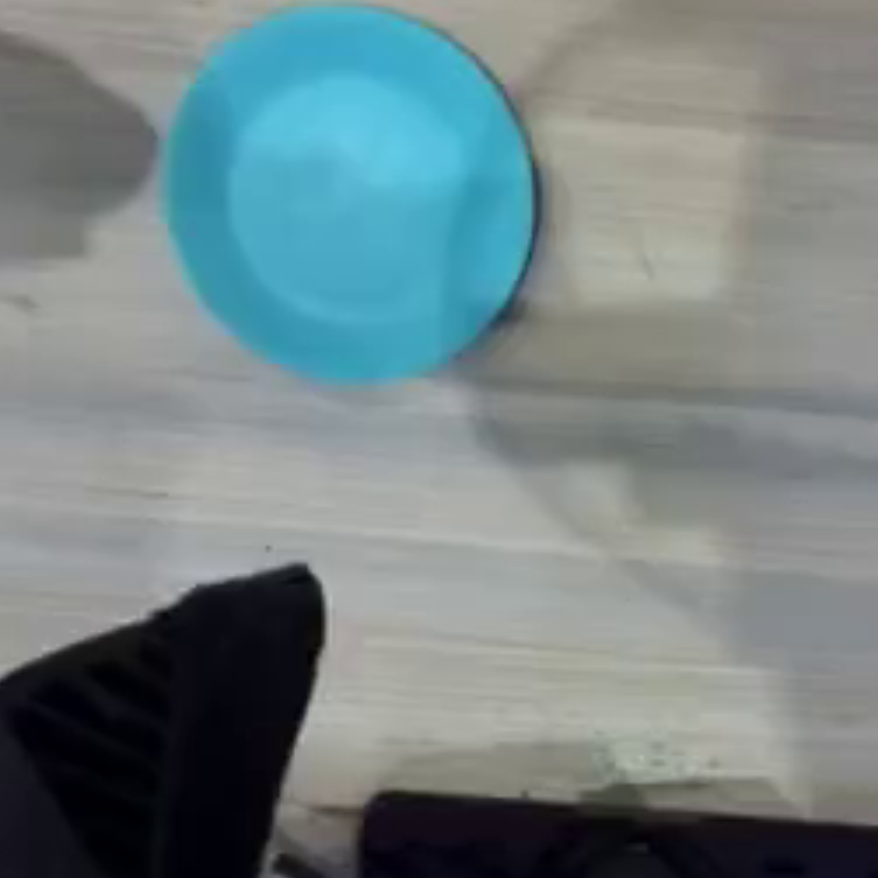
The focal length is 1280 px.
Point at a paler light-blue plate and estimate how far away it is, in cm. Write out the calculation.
Location: (344, 155)
Edge pixels: (348, 5), (348, 383)
Size in pixels = 383 - 5 = 378 px
Real size ≈ 11.5 cm
Distance from the camera = focal length × real size / size in pixels = 1280 × 11.5 / 378 = 38.9 cm
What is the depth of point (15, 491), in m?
0.43
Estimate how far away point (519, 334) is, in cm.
41.7
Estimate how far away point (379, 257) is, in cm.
40.4
